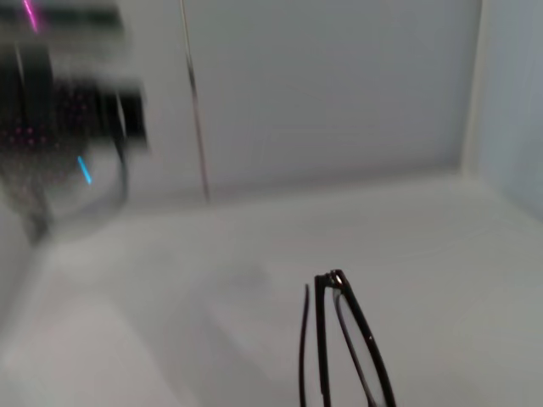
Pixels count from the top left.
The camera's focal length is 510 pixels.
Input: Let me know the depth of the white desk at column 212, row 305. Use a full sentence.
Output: The estimated depth of the white desk at column 212, row 305 from the camera is 51.9 cm.
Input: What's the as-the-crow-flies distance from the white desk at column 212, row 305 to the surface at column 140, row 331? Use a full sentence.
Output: As the crow flies, the white desk at column 212, row 305 to the surface at column 140, row 331 is 7.3 cm.
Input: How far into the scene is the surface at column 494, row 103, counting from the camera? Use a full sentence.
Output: In this image, the depth of the surface at column 494, row 103 is roughly 69.1 cm.
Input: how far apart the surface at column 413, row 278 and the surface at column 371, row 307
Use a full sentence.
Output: The Euclidean distance from the surface at column 413, row 278 to the surface at column 371, row 307 measures 6.8 cm.
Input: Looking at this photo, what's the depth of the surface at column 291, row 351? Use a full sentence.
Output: The distance between the lens and the surface at column 291, row 351 is 46.7 cm.
